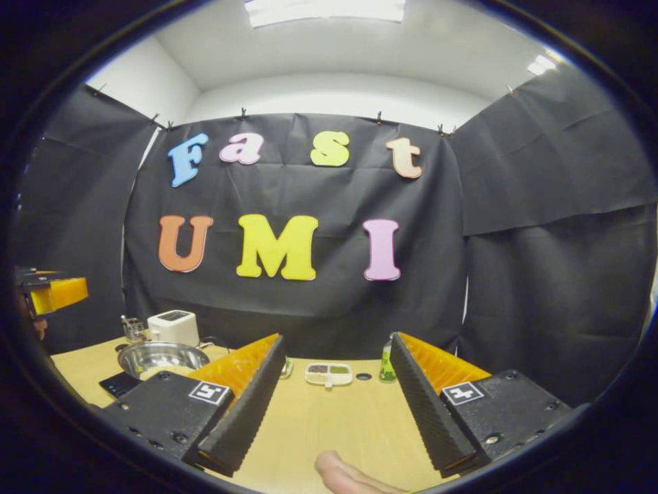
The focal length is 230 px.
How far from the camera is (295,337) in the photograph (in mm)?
918

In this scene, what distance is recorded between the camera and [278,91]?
46.57 inches

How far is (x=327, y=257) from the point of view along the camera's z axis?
0.985 m

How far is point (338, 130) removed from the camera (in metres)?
1.092

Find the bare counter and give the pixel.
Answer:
[321, 425]

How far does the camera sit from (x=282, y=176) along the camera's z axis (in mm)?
1031

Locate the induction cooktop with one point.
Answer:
[119,385]

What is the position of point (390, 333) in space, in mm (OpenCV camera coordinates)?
(286, 457, 937)

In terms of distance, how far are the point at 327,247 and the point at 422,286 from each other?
1.615 ft

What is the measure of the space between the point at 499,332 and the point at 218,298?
4.107ft

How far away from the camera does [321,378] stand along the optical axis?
606mm

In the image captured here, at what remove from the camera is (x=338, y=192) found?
1.033m

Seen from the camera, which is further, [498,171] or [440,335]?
[440,335]

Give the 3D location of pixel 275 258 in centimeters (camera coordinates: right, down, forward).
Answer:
(-23.8, 5.7, 96.8)

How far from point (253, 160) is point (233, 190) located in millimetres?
215

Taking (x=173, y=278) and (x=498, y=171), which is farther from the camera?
(x=173, y=278)

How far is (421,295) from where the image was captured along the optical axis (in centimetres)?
95.3

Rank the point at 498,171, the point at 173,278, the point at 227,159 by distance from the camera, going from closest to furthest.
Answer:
the point at 498,171 < the point at 173,278 < the point at 227,159

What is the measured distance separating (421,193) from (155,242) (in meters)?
1.373
